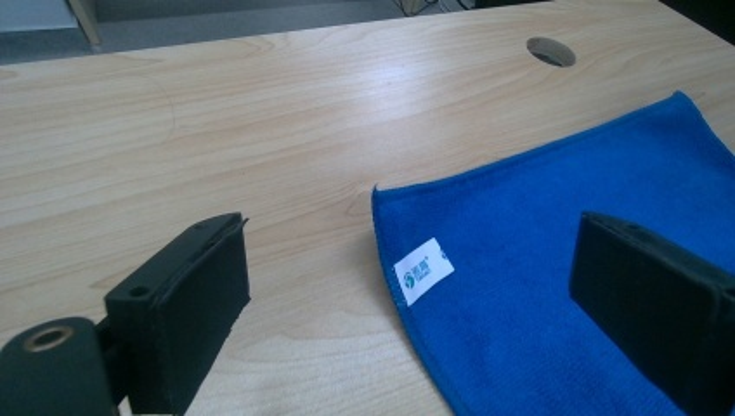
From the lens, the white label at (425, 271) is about 7.6 inches away.
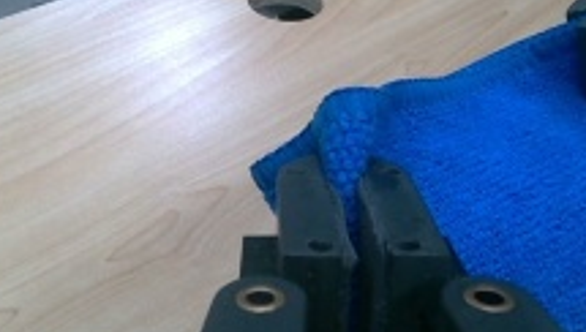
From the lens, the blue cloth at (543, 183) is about 5.1 inches away.
